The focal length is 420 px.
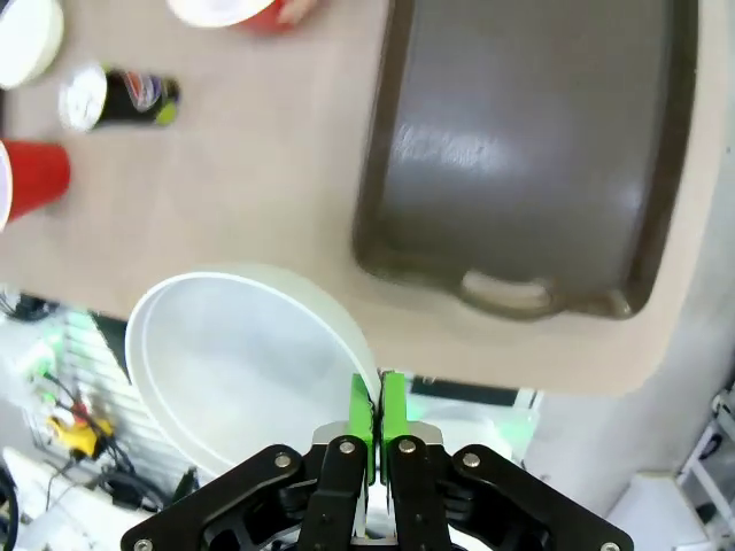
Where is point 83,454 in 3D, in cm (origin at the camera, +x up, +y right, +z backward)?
(-31.4, -53.8, -59.6)

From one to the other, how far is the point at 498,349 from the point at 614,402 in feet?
4.761

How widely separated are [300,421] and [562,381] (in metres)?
0.328

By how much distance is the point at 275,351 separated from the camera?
0.558 ft

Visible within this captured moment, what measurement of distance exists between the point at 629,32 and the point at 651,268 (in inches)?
8.85

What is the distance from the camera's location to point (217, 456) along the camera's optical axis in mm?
180

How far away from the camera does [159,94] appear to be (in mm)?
293

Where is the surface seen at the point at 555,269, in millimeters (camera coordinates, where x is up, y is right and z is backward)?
(15, 170, -364)

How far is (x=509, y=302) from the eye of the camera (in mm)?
361

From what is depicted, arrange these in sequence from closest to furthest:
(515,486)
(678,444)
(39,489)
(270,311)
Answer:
(515,486) → (270,311) → (39,489) → (678,444)

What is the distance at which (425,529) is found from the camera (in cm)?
7.3

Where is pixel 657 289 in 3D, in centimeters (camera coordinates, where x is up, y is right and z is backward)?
(-0.5, 29.7, -36.6)

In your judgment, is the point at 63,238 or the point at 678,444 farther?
the point at 678,444

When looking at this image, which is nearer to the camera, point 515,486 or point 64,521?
point 515,486

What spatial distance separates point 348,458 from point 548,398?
1.604 metres

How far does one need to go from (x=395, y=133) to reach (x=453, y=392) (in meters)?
0.375

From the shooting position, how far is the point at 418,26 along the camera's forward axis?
301 mm

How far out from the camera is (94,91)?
22.7 cm

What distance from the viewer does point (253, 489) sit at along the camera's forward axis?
0.282ft

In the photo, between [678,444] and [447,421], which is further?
[678,444]

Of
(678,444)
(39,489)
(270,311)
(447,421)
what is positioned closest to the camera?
(270,311)

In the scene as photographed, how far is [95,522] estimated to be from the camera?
710mm

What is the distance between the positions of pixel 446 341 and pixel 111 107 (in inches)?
13.98
